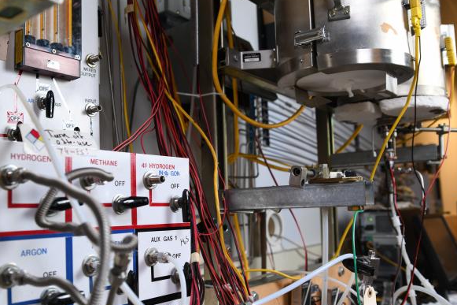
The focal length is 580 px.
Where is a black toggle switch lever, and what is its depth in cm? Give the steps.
Position in the image: (56, 299)
Edge pixels: (40, 298), (82, 294)
Apparent span = √((82 - 40)² + (298 - 294)²) = 42 px
Real span ≈ 3.7 cm
Depth = focal length × real span / apparent span = 580 × 3.7 / 42 = 51.1 cm
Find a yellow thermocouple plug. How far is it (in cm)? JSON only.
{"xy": [415, 9], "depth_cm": 72.6}
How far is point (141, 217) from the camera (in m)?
0.588
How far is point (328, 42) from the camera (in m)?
0.722
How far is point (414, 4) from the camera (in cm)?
73.0
